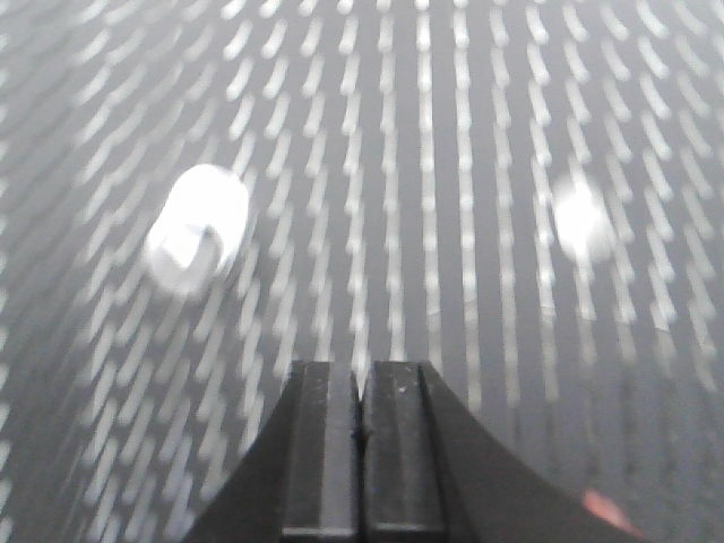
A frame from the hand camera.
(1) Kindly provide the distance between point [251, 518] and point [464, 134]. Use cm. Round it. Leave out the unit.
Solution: 20
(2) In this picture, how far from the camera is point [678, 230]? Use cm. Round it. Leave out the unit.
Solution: 23
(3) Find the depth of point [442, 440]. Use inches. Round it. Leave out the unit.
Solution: 3
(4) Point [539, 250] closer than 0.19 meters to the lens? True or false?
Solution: False
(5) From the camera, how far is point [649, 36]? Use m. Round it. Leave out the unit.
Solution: 0.24
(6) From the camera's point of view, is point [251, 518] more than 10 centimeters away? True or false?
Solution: False
